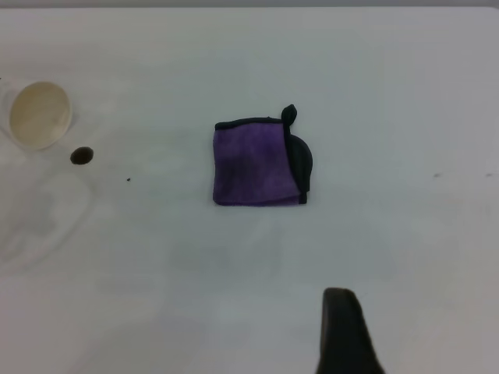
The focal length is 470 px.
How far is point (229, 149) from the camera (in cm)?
59.2
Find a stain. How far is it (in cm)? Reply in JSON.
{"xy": [80, 156], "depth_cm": 60.8}
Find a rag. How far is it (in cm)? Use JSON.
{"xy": [257, 164], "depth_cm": 57.7}
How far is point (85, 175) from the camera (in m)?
0.591
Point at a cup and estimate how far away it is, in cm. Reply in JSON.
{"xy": [39, 116], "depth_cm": 63.3}
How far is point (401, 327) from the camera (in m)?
0.471
